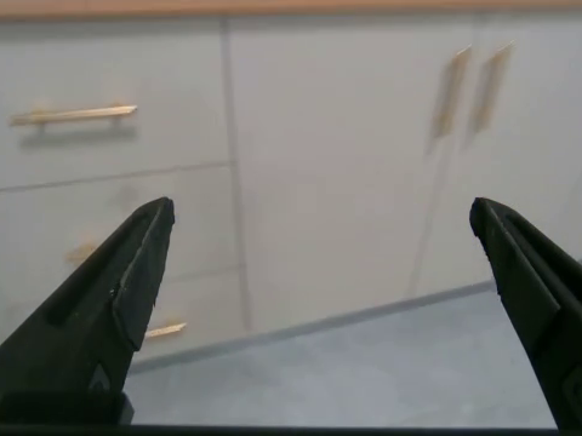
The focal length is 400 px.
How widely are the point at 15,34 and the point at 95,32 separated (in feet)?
0.27

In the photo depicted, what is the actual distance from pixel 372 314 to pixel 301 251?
39.2cm

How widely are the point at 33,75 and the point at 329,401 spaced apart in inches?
31.92

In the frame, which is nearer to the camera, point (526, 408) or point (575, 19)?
point (575, 19)

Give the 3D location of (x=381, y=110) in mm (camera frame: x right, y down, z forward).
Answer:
(149, -176, 648)

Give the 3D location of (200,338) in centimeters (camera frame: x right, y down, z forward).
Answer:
(-19.1, 25.7, 84.2)

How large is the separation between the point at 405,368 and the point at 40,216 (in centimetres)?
83.2

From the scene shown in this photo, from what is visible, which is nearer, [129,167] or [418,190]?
[129,167]

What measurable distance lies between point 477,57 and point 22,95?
660 mm

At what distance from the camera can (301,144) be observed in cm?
64.2

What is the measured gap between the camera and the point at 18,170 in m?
0.53

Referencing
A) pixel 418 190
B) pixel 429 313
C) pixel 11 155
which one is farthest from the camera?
pixel 429 313

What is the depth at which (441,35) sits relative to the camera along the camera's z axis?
601 millimetres

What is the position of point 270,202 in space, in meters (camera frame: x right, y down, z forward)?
(-0.034, -0.026, 0.692)

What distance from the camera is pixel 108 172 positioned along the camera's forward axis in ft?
1.87

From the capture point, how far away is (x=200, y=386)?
2.953 ft

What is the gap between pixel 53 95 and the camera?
49.2cm

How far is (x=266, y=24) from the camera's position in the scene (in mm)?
514

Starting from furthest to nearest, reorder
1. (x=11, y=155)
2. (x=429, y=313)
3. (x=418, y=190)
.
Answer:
(x=429, y=313)
(x=418, y=190)
(x=11, y=155)

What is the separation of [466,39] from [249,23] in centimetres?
34.8

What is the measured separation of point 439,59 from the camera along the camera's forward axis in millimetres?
625

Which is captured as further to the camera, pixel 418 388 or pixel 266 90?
pixel 418 388

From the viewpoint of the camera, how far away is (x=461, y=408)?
0.88 meters
